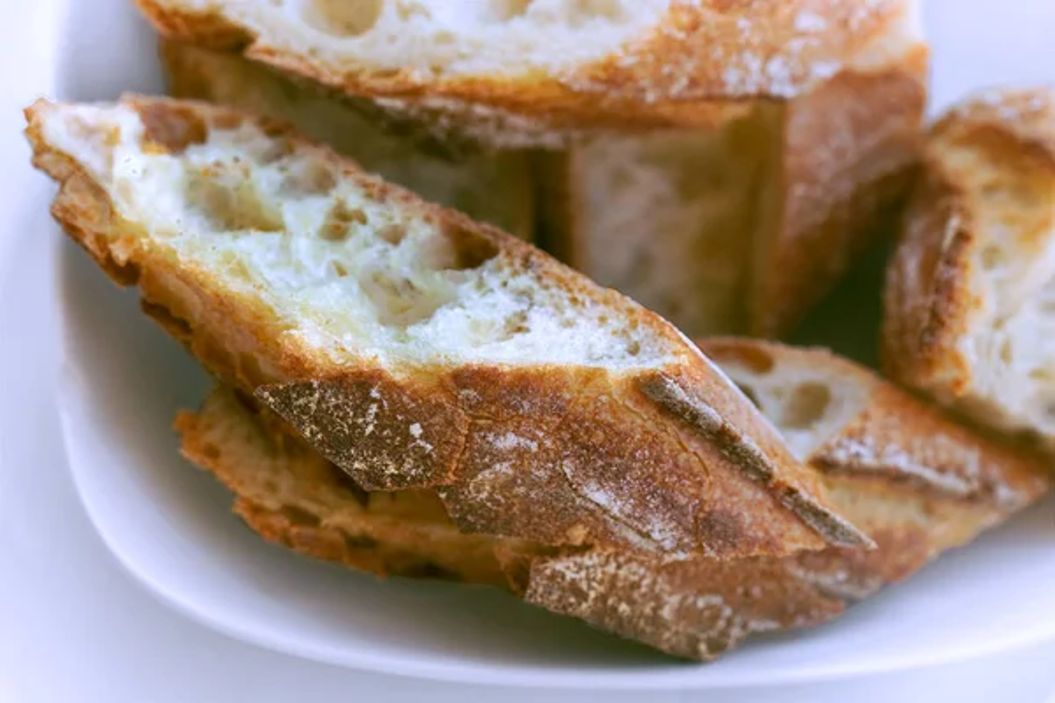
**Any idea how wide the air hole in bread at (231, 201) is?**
about 0.7cm

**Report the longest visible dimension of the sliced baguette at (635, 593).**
about 10.9cm

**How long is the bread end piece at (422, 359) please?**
about 11.2cm

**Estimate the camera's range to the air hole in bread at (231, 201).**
about 21.1cm

